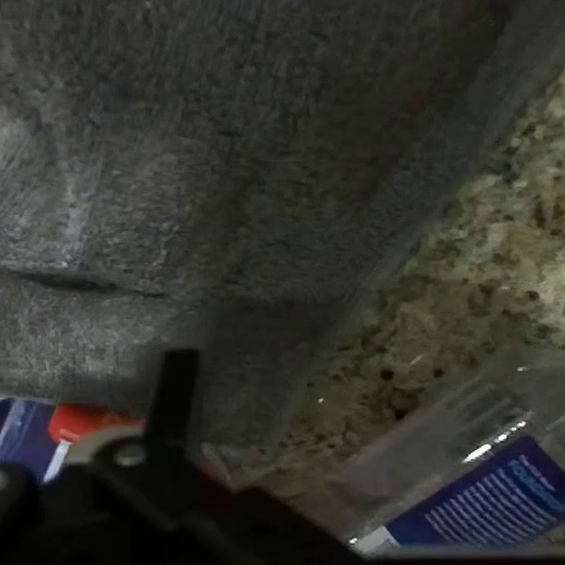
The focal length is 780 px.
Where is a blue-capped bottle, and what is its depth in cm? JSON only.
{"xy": [501, 461], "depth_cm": 30.5}
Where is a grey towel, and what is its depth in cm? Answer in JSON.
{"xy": [117, 130], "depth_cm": 22.3}
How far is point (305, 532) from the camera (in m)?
0.091
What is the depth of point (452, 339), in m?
0.349
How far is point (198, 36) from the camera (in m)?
0.218
